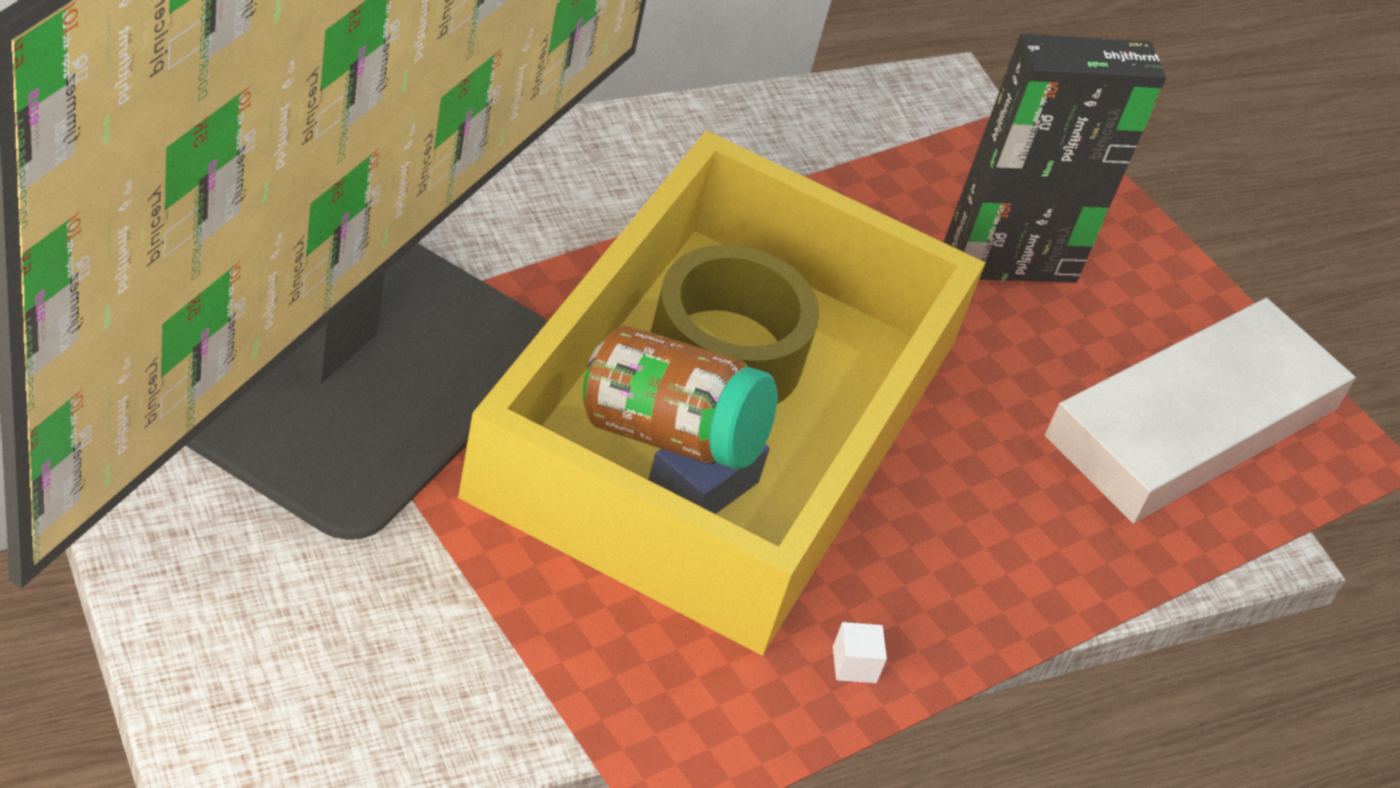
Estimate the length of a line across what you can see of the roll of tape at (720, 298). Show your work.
Real size ≈ 10.2 cm
Edges: (668, 269), (809, 348)
Size in pixels = √((809 - 668)² + (348 - 269)²) = 162 px
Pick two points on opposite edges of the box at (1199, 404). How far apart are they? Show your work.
Real size ≈ 8.9 cm
Edges: (1167, 348), (1234, 466)
Size in pixels = √((1234 - 1167)² + (466 - 348)²) = 136 px
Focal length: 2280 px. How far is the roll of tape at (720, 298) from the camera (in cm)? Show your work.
Distance from the camera = focal length × real size / size in pixels = 2280 × 10.2 / 162 = 143.6 cm
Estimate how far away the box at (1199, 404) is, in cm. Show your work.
Distance from the camera = focal length × real size / size in pixels = 2280 × 8.9 / 136 = 149.2 cm
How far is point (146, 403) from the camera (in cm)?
114.2
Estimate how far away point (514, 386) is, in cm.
129.0
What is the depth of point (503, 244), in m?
1.475
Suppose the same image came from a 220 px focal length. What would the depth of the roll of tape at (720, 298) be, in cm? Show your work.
Distance from the camera = focal length × real size / size in pixels = 220 × 10.2 / 162 = 13.9 cm
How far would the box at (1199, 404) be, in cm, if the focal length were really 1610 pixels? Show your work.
Distance from the camera = focal length × real size / size in pixels = 1610 × 8.9 / 136 = 105.4 cm
